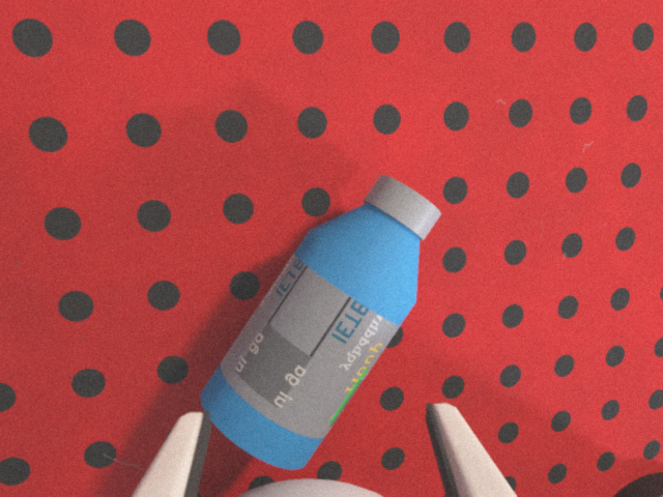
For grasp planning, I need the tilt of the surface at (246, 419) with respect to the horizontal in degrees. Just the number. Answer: 33
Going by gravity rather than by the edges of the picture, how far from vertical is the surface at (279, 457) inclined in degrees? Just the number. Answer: 82
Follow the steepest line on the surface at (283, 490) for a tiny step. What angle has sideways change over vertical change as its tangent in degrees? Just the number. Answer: 19
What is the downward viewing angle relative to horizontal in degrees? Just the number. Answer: 69
